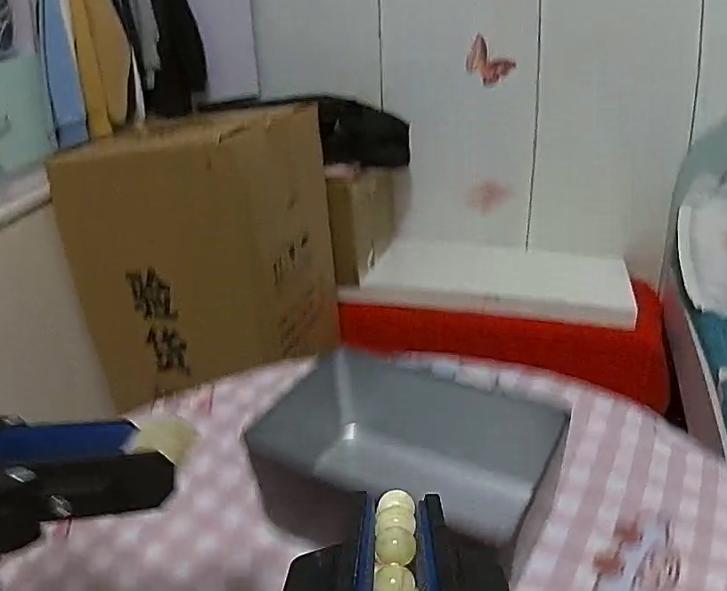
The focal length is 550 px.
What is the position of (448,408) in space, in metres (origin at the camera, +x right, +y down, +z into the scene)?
(0.048, 0.063, 0.303)

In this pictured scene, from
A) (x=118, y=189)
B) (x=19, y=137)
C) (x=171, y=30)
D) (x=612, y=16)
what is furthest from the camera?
(x=171, y=30)

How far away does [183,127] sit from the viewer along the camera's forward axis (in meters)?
0.945

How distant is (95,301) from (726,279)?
4.320ft

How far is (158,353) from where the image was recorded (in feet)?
3.346

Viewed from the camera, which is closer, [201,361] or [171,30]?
[201,361]

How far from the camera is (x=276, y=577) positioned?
258 millimetres

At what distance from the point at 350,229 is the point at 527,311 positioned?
0.426m

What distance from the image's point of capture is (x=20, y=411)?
90.3cm

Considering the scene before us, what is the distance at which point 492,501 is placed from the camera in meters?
0.287

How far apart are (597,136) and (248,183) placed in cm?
87.7

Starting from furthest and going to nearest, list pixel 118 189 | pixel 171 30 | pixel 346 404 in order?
pixel 171 30, pixel 118 189, pixel 346 404

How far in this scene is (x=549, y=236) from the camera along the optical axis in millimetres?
1397

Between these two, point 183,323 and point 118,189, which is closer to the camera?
point 118,189

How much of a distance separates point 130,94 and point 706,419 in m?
1.355

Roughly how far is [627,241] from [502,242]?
33.7cm

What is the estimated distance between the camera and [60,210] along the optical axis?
0.935 meters

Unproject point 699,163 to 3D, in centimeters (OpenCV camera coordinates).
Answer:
(80.9, -35.1, 114.5)

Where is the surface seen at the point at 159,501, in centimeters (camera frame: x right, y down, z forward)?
(-6.2, 6.0, 14.9)

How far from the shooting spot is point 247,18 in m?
1.315

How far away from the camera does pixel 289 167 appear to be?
3.124 feet

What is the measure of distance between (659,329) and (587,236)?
0.335 m

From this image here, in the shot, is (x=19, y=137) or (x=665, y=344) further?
(x=665, y=344)
